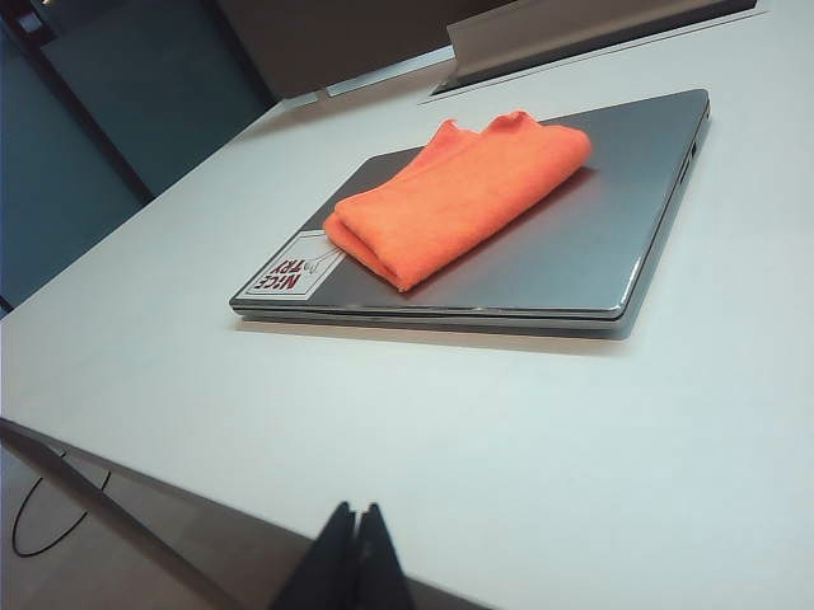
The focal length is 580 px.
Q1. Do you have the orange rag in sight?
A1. Yes

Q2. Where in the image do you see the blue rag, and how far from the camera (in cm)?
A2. I can't answer that: there isn't a blue rag in the photo.

